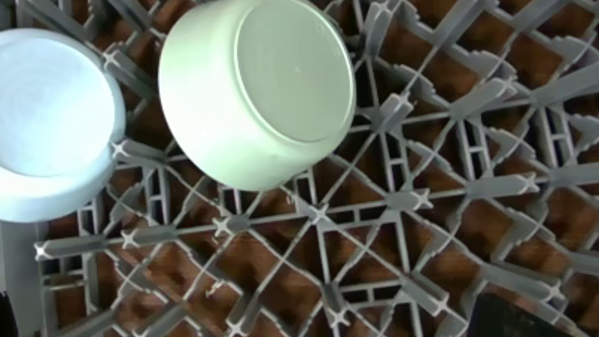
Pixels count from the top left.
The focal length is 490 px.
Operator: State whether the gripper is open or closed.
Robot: Open, with its fingers spread apart
Operator: Give me the range from the camera to pixel (590, 266). Answer in a sentence.
Robot: From the look of it, pixel (590, 266) is 12.4 inches from the camera.
Operator: Depth estimate for the blue bowl at (35, 124), please. Answer in a sentence.
Robot: The distance from the camera to the blue bowl at (35, 124) is 9.7 inches.
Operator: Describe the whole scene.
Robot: A grey plastic rack with a crisscross lattice and upright prongs fills most of the view, with a dark brown wood-like surface showing through its gaps. A pale green bowl rests tilted with its base showing near the top, and a pale blue one sits upside down to its left. Dark gripper tips are partly visible at the bottom corners.
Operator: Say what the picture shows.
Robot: The picture shows a pale green bowl and a pale blue bowl with their bases facing up on a grey plastic lattice rack.
Operator: Say how far pixel (590, 266) is from the blue bowl at (35, 124). Answer in a sentence.
Robot: Going straight from pixel (590, 266) to the blue bowl at (35, 124) covers 13.1 inches.
